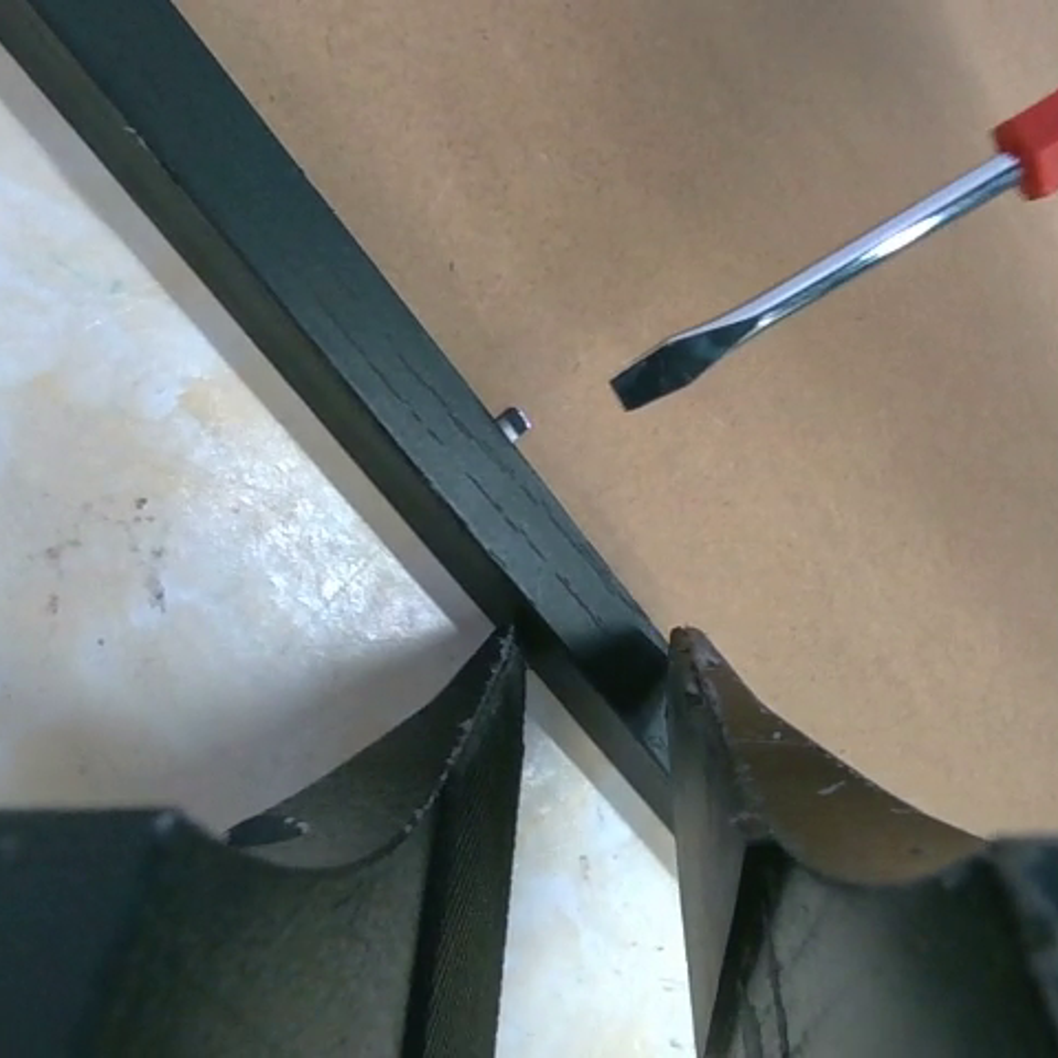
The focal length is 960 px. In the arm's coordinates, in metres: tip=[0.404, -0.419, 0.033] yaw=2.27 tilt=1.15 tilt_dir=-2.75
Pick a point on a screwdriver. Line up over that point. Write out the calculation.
Screwdriver: at (814, 274)
Spot straight below the gripper: (595, 652)
Gap right in the image: about 0.004 m
Gap up in the image: about 0.047 m
Image right, in the arm's axes = (cos(yaw), sin(yaw)) = (cos(2.27), sin(2.27)) = (-0.644, 0.765)
Image up, in the arm's axes = (-sin(yaw), cos(yaw)) = (-0.765, -0.644)
Move = gap right * image right + gap up * image up = 0.004 * (-0.644, 0.765) + 0.047 * (-0.765, -0.644) = (-0.039, -0.027) m
Target = tip + move = (0.404, -0.419) + (-0.039, -0.027) = (0.365, -0.446) m
Distance to move = sqrt((-0.039)^2 + (-0.027)^2) = 0.047 m
Lined up already (within 0.02 m)? 0.047 >= 0.02, so no
